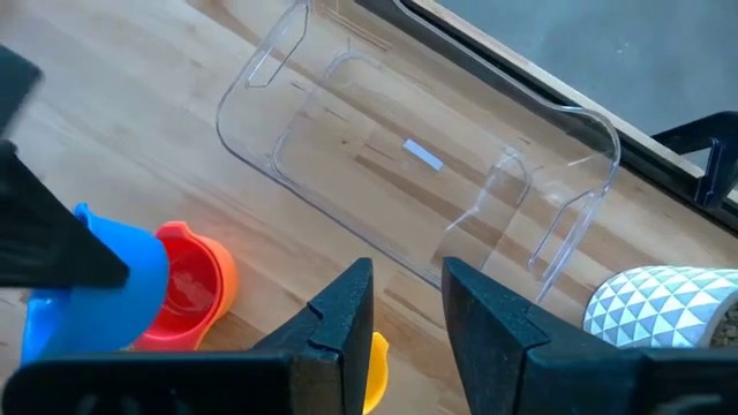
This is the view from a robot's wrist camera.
estimated depth of the orange cup located at (189, 283) ... 316 mm
TCP lateral offset to the orange cup located at (189, 283) ... Left: 169 mm
